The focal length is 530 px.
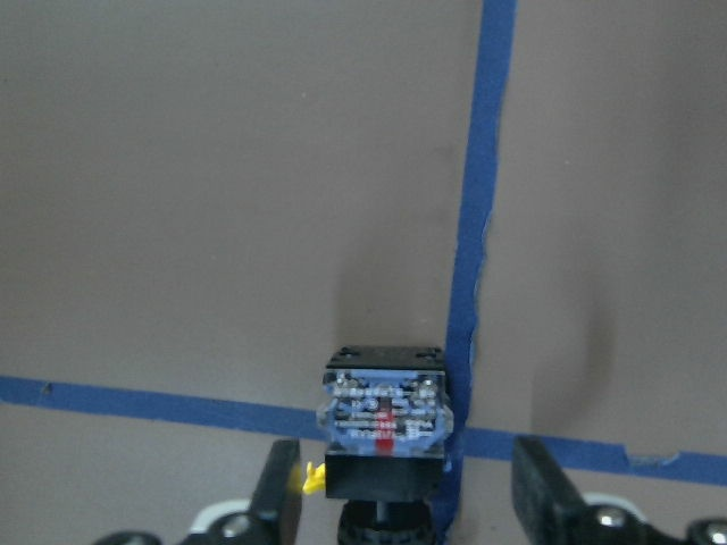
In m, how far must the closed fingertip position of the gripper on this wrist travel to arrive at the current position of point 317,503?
0.037

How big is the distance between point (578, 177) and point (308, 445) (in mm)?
120

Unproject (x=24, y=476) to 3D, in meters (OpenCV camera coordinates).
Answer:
(-0.120, 0.071, 0.185)

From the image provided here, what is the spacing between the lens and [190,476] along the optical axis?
0.178m

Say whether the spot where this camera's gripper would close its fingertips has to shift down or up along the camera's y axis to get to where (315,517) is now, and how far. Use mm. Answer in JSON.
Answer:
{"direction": "down", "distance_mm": 24}

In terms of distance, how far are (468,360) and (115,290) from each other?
11.8 centimetres

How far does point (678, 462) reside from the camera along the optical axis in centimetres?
16.2

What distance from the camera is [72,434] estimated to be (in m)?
0.181

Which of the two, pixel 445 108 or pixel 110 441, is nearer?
pixel 445 108

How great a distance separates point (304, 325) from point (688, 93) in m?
0.134

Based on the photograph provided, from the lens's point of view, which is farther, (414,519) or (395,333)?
(395,333)

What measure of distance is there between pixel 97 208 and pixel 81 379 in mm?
59

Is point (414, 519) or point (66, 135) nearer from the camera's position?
point (414, 519)

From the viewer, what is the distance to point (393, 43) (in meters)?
0.159

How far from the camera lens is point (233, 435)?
0.576ft

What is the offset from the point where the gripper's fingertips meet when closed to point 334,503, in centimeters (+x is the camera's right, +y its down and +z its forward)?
(-2.2, 1.9, 1.5)

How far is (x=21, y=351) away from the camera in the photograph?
0.592ft

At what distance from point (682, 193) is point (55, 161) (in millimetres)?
196

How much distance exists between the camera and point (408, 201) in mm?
163

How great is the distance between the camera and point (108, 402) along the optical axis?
17.9 centimetres

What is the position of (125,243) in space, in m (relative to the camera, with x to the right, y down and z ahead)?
(-0.079, -0.010, 0.173)

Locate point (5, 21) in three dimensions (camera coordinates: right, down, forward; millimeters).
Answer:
(-117, -82, 170)

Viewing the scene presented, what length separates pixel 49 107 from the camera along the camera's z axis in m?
0.171

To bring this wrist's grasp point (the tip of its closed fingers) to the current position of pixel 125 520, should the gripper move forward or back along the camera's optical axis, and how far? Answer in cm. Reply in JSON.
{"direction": "forward", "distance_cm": 2.2}
